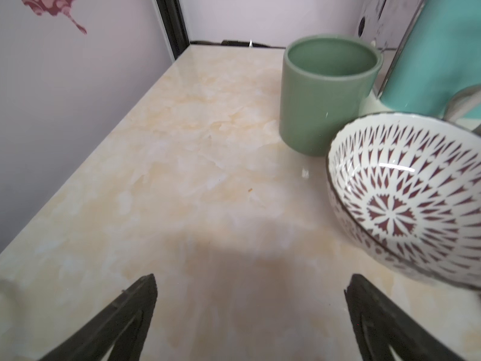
what sideways move puts the gripper in line with the patterned bowl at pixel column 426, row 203? Report lengths in centimetres. Answer in a sentence.
The TCP must translate sideways to align with the patterned bowl, by 13.0 cm to the right.
what sideways move puts the gripper in line with the green cup? Report lengths in centimetres. Answer in a sentence.
The TCP must translate sideways to align with the green cup, by 5.9 cm to the right.
how far in front of the tool tip is the patterned bowl, along the approach
Report lengths in centimetres. Answer in a sentence.
In the gripper's forward direction, the gap from the tips to the patterned bowl measures 6.0 cm.
In the wrist camera, up or down from the end effector centerline, how far is the patterned bowl? Report lengths in centimetres. Answer in a sentence.
To line the gripper up with the patterned bowl in its own frame, it must move 0.4 cm up.
How much more must the gripper move forward for its fingers to be level with the green cup? Report lengths in centimetres. Answer in a sentence.
The along-axis distance from the fingertips to the green cup works out to 10.7 cm.
